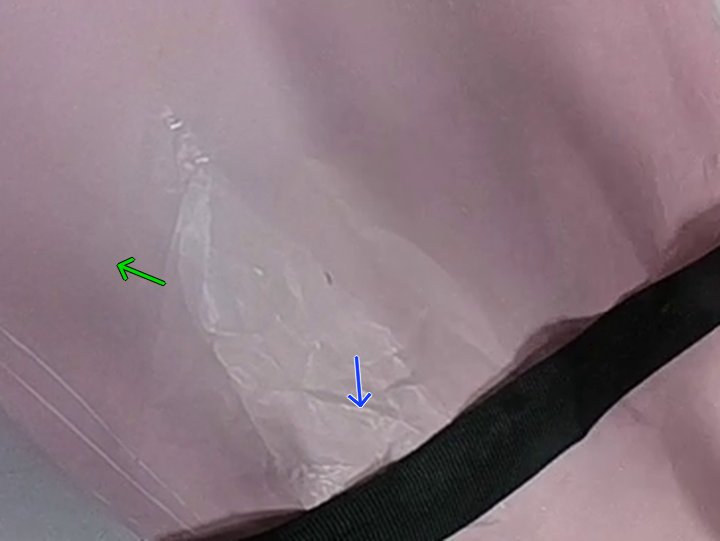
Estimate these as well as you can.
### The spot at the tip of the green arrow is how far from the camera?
The picture puts the spot at the tip of the green arrow at a depth of 4.6 in.

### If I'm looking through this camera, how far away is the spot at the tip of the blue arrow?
Judging by eye, the spot at the tip of the blue arrow is 5.3 in from the camera.

